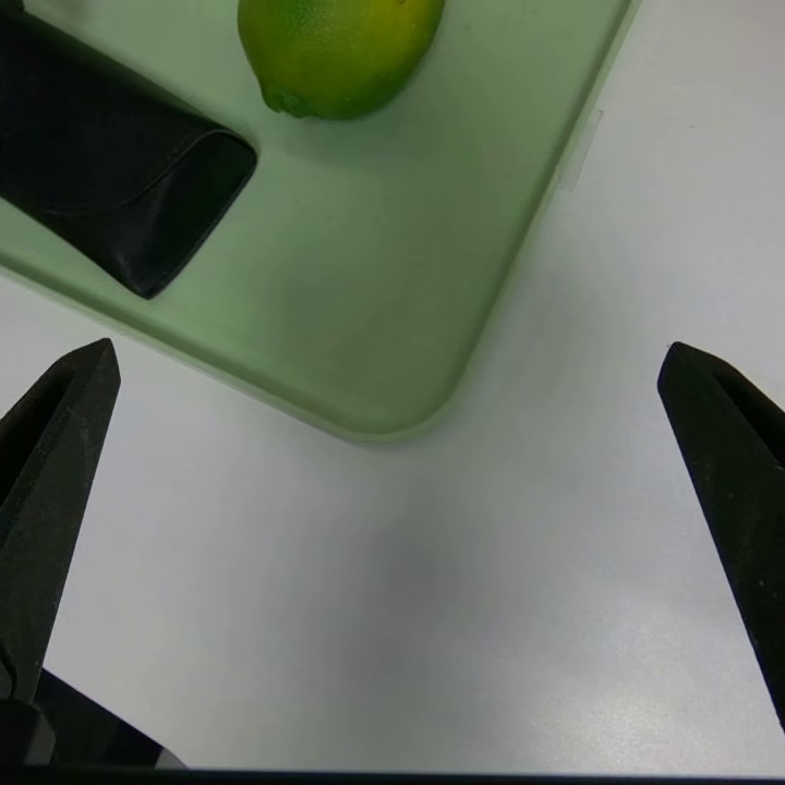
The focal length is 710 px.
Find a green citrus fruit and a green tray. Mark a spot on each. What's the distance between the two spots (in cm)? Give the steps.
Green citrus fruit: at (336, 50), depth ≈ 21.9 cm
Green tray: at (331, 298), depth ≈ 26.7 cm
Offset across the image ≈ 7.0 cm
Depth offset = 26.7 − 21.9 = 4.8 cm
Total distance = √(offset across the image² + depth offset²) = √(7.0² + 4.8²) = 8.5 cm
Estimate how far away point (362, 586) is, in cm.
25.7
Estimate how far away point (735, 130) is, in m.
0.236
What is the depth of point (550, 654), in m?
0.239
